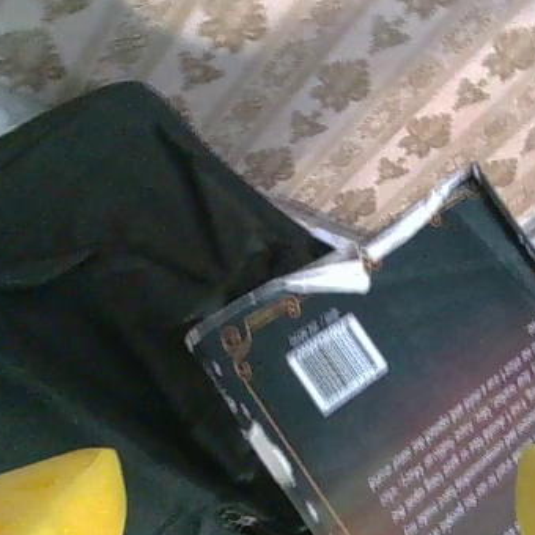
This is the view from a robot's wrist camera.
Do we move right or left to line up with the bag at (x=22, y=288)?
left
Tell me the distance from the viewpoint to the barcode at (x=337, y=365).
21.3 centimeters
From the fingertips, how far forward (along the gripper axis) is the bag at (x=22, y=288)?
20.2 centimeters
